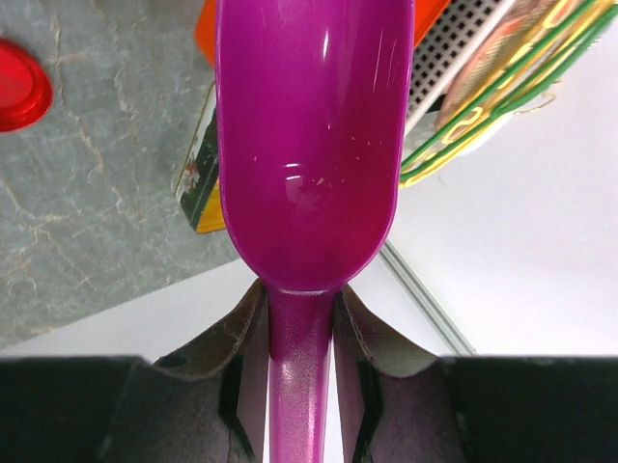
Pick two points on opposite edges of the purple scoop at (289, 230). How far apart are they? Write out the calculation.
True span ≈ 5.2 cm
Opposite edges: (228, 229), (389, 232)
Span in pixels = √((389 − 228)² + (232 − 229)²) = 161 px
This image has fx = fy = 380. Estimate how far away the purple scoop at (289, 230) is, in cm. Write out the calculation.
Depth = focal length × true span / span in pixels = 380 × 5.2 / 161 = 12.3 cm
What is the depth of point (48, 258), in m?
0.398
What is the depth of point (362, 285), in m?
0.788
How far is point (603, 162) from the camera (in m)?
0.508
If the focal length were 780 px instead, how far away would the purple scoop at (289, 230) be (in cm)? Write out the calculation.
Depth = focal length × true span / span in pixels = 780 × 5.2 / 161 = 25.2 cm
